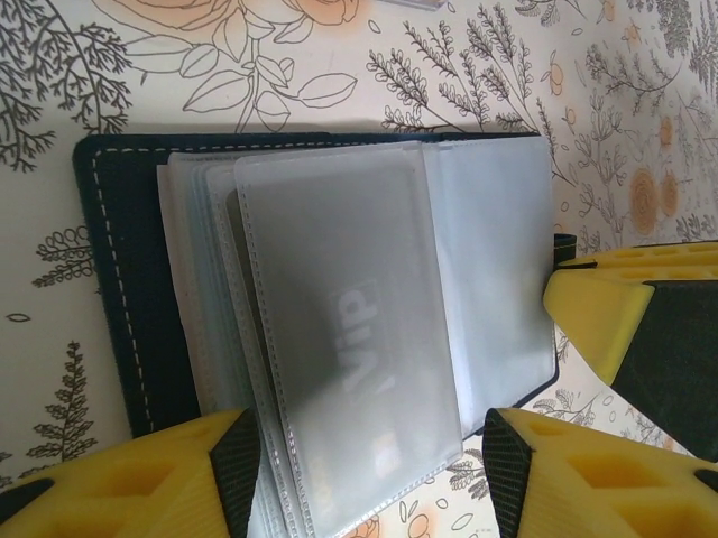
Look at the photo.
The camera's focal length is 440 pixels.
Input: Can you tell how far the navy cover at pixel (123, 291) is from the camera?
Output: ~8.7 cm
Input: Can you tell how far the spot at pixel (165, 387) is from the camera?
Output: ~9.2 cm
Input: Can you tell how far the spot at pixel (518, 204) is from the camera?
Output: ~15.4 cm
Input: Can you tell how far the spot at pixel (469, 229) is from the camera?
Output: ~13.8 cm
Input: Can you tell how far the spot at pixel (490, 164) is from the camera?
Output: ~14.4 cm
